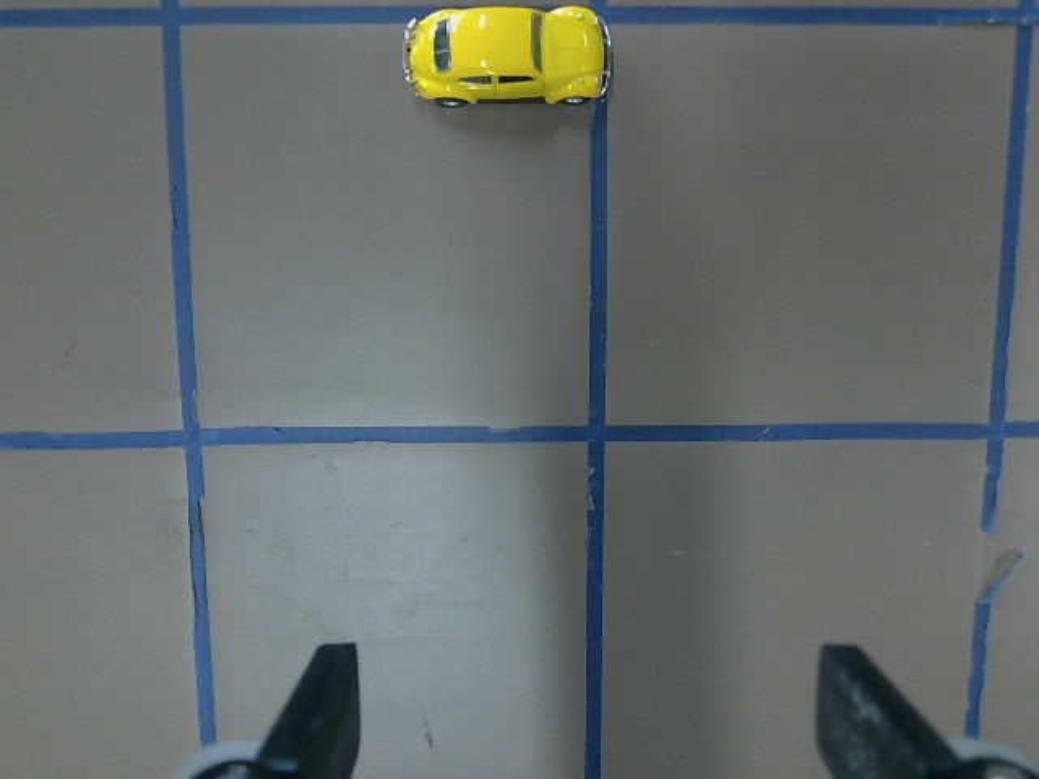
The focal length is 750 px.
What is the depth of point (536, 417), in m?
0.452
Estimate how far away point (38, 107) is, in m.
0.427
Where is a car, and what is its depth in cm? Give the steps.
Location: (495, 52)
Edge pixels: (403, 57), (611, 54)
Apparent span = sqrt((611 - 403)^2 + (57 - 54)^2) = 208 px
True span ≈ 11.4 cm
Depth = focal length * true span / apparent span = 750 * 11.4 / 208 = 41.1 cm
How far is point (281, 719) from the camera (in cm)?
11.9
